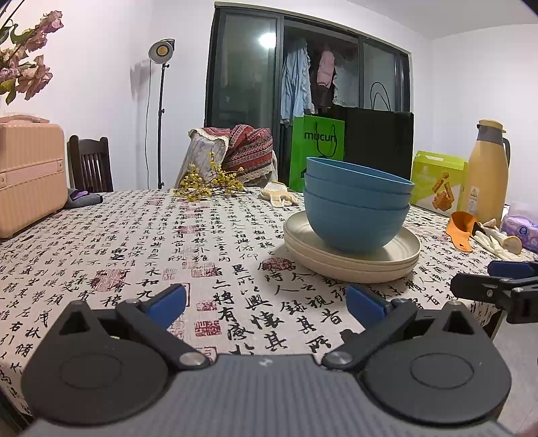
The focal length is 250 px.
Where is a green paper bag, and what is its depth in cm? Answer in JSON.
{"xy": [316, 135], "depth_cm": 83.3}
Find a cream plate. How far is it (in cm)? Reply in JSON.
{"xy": [404, 248], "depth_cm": 37.0}
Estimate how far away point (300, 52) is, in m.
2.584
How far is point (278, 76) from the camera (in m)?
2.151
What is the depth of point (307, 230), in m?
0.397
